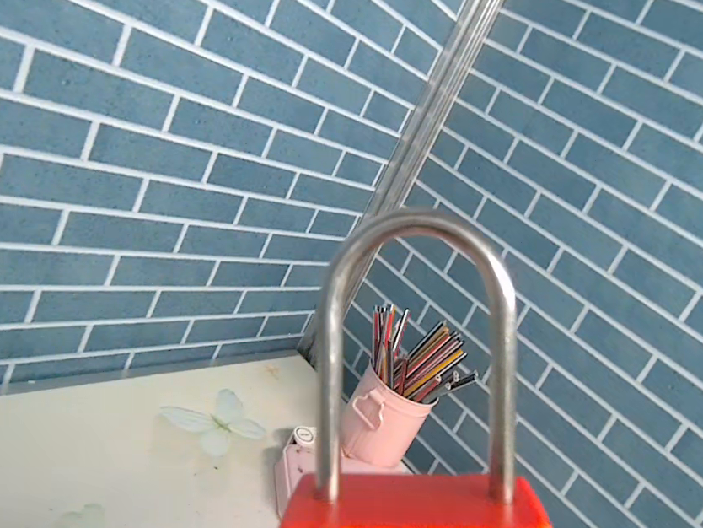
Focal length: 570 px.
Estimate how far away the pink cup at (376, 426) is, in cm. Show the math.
True size ≈ 8.9 cm
Edge pixels: (357, 459), (397, 393)
Apparent size = √((397 − 357)² + (459 − 393)²) = 77 px
Distance from the camera = focal length × true size ÷ apparent size = 570 × 8.9 ÷ 77 = 65.9 cm
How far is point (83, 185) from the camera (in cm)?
51.0
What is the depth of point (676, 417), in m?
0.641
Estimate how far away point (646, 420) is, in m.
0.657
